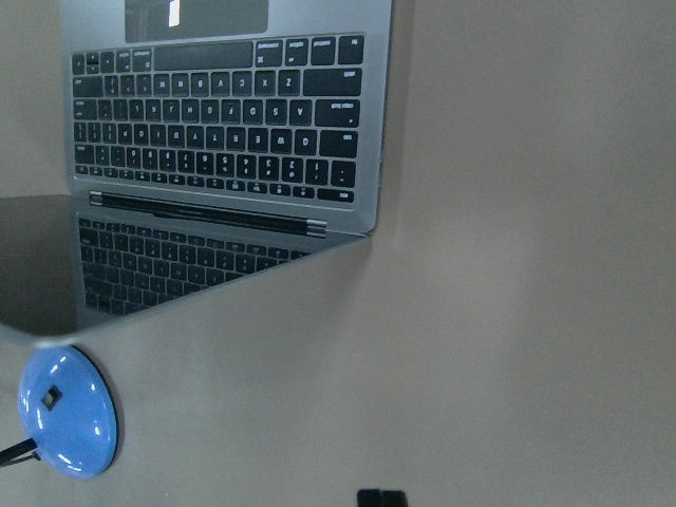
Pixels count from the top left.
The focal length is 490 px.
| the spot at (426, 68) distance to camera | 28.1 cm |
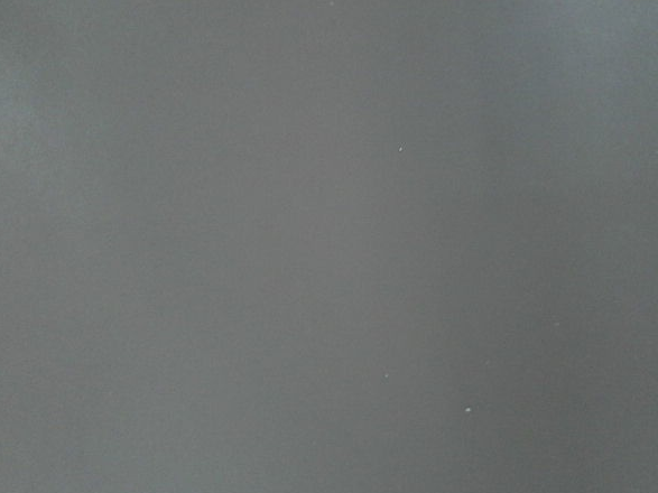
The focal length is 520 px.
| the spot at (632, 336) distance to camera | 41.0 cm |
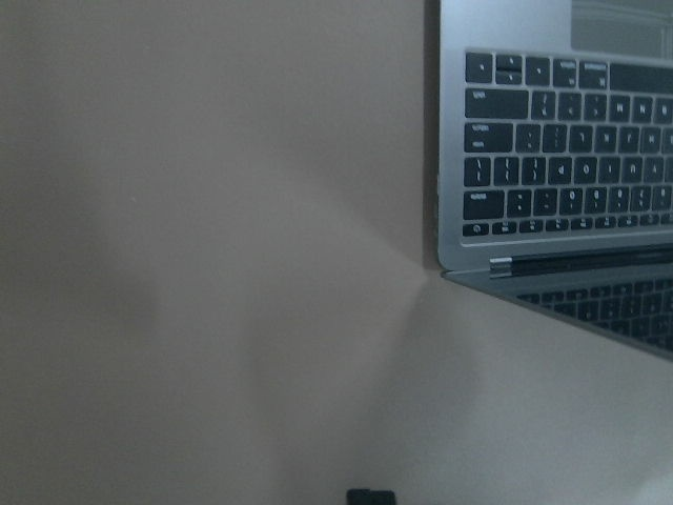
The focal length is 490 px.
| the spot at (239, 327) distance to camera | 24.6 cm |
